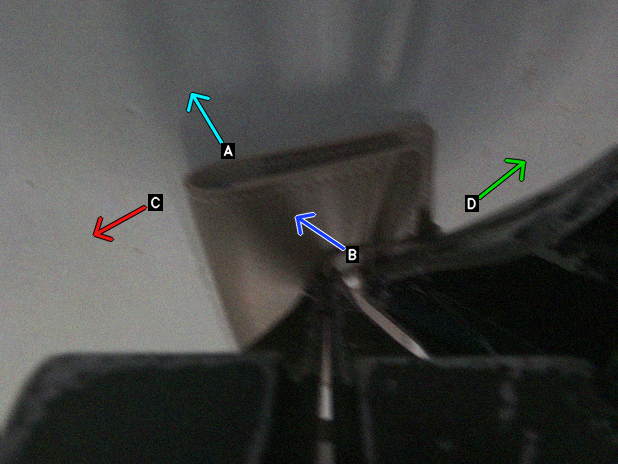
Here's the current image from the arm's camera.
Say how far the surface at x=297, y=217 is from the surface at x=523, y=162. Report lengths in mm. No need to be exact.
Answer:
84 mm
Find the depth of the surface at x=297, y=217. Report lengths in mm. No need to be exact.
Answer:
131 mm
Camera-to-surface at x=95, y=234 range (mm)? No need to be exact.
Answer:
130 mm
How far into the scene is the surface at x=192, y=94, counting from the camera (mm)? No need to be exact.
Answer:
110 mm
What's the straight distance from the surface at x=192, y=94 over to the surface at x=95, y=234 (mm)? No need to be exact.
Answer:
54 mm
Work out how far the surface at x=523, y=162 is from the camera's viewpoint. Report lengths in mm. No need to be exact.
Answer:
144 mm
